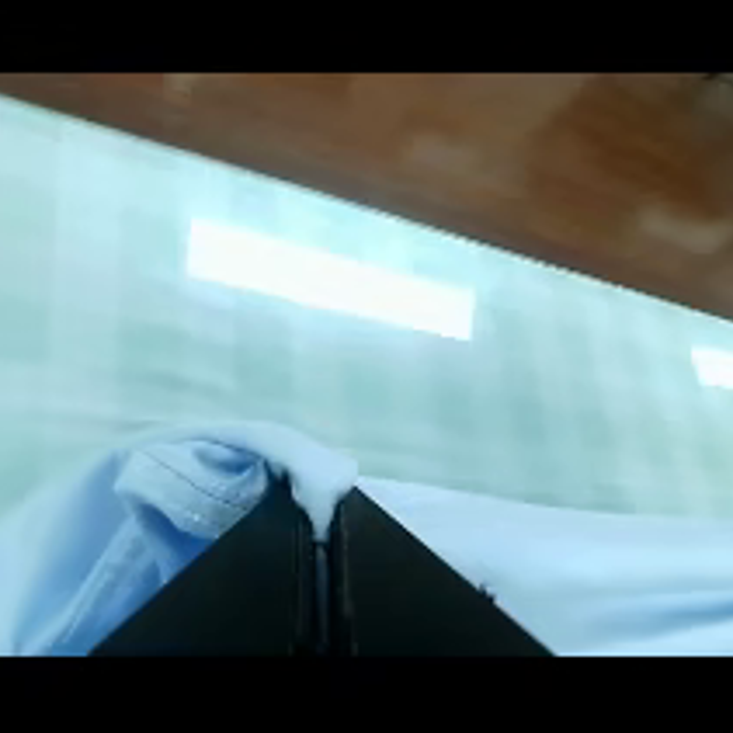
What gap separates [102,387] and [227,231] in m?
0.157

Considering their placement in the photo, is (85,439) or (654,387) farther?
(654,387)

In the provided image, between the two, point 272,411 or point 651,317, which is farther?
point 651,317

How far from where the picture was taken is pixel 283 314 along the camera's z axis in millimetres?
566

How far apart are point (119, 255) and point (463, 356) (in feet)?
0.899

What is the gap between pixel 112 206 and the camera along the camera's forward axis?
525 mm

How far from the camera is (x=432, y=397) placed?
612 millimetres

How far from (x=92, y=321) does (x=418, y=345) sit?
0.248 metres

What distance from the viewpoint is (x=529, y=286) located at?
0.741 m

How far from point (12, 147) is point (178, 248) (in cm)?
11.6

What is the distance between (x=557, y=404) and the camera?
2.272ft

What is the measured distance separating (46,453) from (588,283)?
539 millimetres

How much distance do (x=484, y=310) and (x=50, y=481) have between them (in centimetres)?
38.6

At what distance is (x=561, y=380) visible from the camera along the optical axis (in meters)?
0.708

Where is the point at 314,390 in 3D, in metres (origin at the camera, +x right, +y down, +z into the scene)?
(-0.035, 0.016, 0.552)

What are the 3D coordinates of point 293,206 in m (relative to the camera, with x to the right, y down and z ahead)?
(-0.054, -0.118, 0.617)

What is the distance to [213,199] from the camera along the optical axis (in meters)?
0.576

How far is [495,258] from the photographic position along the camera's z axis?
72.9 centimetres

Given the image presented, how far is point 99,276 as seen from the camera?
49.7 cm

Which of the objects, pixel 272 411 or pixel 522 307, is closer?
pixel 272 411

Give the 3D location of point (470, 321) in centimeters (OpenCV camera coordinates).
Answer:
(8.3, -3.6, 67.4)
